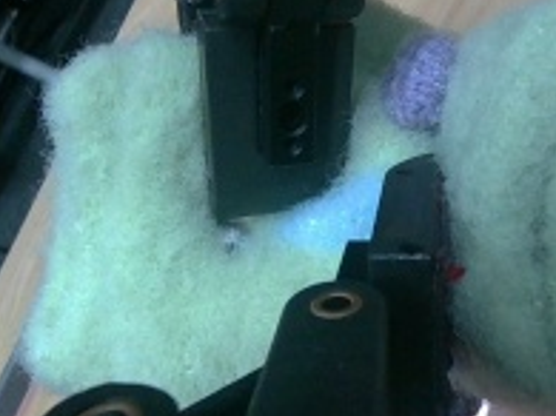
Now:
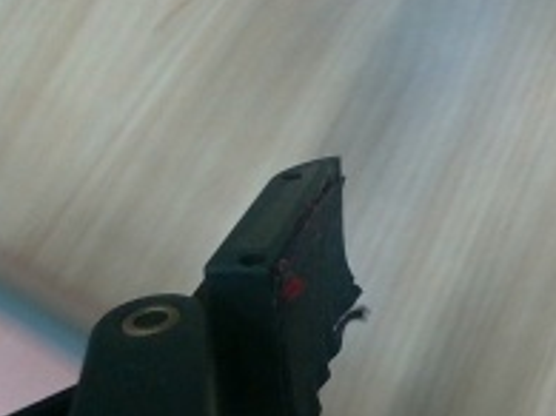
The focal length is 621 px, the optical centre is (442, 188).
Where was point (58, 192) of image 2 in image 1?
hidden
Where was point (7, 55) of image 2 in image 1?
hidden
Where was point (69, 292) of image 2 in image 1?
hidden
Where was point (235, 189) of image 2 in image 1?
hidden
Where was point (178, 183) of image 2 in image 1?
hidden
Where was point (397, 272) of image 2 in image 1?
out of view
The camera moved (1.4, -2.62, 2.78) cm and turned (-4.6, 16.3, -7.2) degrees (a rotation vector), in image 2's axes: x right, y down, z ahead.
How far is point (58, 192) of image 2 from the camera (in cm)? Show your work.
In image 1: hidden, so can't triangulate
Depth by eye ≈ 25.5 cm
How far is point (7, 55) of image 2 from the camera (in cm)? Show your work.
In image 1: hidden, so can't triangulate
Depth by eye ≈ 28.0 cm
